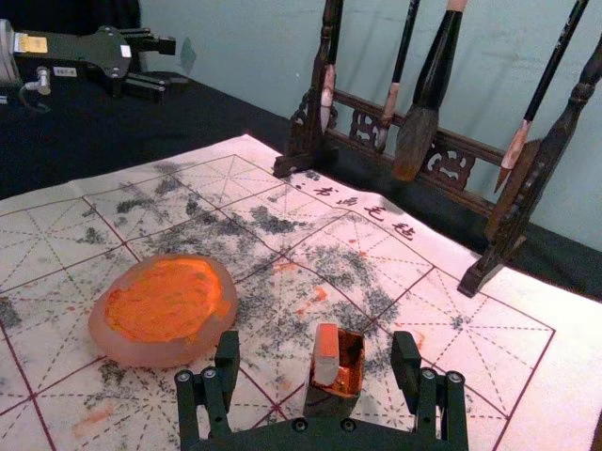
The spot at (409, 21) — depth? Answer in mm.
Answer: I'd estimate 309 millimeters.
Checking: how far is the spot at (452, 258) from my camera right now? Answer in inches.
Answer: Somewhere near 14 inches.
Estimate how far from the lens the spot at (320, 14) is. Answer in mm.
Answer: Close to 530 millimeters.
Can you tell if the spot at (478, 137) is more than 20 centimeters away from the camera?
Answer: Yes.
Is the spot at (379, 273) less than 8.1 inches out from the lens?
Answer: No.
